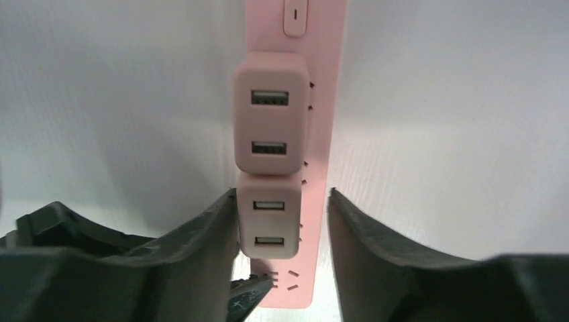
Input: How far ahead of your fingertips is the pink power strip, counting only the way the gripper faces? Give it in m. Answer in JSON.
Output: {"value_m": 0.043}
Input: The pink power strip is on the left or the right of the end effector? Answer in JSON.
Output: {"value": "right"}
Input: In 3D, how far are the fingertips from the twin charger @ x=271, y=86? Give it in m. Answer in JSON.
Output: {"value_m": 0.068}
